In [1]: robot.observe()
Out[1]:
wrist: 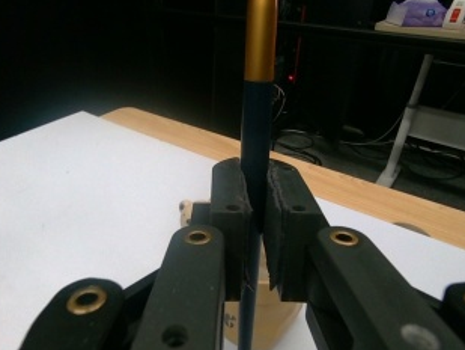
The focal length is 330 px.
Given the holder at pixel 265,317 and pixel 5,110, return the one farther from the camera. pixel 5,110
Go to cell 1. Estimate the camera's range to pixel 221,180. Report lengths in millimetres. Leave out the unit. 95
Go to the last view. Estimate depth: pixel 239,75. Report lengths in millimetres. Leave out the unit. 1529
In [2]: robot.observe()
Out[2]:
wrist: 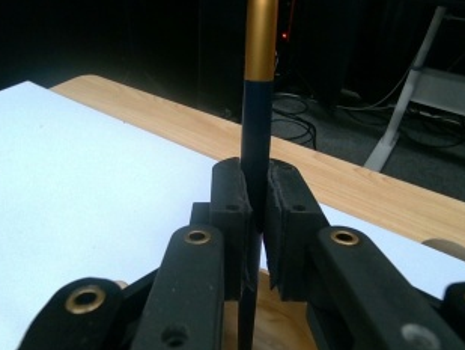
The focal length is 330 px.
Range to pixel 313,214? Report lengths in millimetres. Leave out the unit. 79
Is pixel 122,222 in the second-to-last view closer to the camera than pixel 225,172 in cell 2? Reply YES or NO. NO.
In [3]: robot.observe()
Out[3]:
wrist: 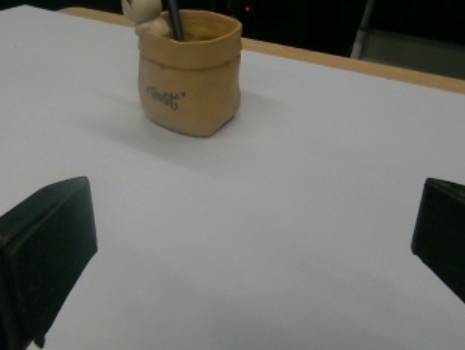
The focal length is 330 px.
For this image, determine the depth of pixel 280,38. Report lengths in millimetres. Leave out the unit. 1765
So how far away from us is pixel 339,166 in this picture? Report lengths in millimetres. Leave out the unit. 239
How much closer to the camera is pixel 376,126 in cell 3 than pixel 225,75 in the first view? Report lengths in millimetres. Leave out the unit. 1199
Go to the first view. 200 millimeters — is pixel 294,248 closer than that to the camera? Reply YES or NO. YES.
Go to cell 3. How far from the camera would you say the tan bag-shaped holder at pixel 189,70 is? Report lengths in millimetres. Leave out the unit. 224
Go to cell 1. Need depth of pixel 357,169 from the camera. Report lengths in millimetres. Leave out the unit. 1778
